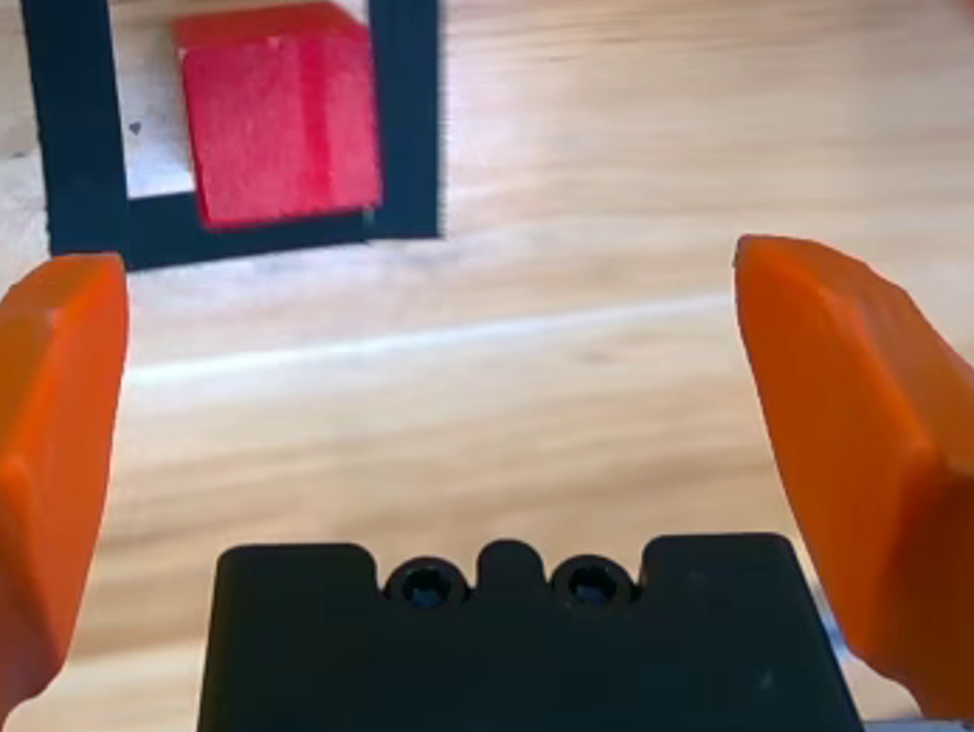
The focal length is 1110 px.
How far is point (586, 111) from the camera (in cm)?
29.7
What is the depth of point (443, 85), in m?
0.29
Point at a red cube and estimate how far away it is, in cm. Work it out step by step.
Pixel: (277, 83)
Edges: (190, 126), (373, 98)
Size in the image = sqrt((373 - 190)**2 + (126 - 98)**2) = 185 px
Physical size ~ 4.0 cm
Depth = focal length * physical size / size in the image = 1110 * 4.0 / 185 = 24.0 cm
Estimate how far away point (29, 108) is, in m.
0.27
